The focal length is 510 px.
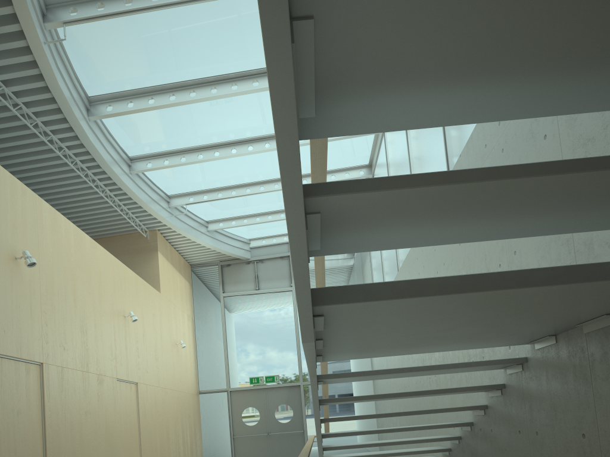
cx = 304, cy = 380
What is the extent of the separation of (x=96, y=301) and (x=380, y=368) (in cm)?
645

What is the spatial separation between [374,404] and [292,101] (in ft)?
41.9

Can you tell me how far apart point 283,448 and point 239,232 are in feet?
19.2

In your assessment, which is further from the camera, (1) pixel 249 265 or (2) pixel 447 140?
(1) pixel 249 265

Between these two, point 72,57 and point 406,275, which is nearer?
point 72,57

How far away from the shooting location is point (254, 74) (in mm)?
7154

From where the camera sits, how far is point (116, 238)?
11061 mm

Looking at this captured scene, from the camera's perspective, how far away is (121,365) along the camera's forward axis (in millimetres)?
8371

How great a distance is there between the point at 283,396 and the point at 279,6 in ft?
42.4

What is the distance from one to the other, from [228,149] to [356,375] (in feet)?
22.4

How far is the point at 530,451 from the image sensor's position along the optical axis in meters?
3.71

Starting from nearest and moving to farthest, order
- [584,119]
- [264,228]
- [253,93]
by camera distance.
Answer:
1. [584,119]
2. [253,93]
3. [264,228]

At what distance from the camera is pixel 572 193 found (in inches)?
56.8

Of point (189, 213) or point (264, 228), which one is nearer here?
point (189, 213)

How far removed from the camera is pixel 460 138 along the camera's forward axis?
479 cm

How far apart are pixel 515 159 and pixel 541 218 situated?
90.3 inches

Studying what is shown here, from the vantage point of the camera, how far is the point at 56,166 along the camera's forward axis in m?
7.93

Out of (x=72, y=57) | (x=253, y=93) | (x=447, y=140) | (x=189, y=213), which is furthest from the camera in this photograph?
(x=189, y=213)

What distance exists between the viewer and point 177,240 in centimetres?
1203

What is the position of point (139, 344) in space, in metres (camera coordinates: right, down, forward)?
(-3.04, -0.66, 9.32)

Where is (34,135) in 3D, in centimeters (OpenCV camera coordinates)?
(-377, -341, 707)

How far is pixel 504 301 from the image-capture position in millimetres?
2025

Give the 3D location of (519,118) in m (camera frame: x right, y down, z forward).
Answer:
(0.56, -0.68, 1.32)
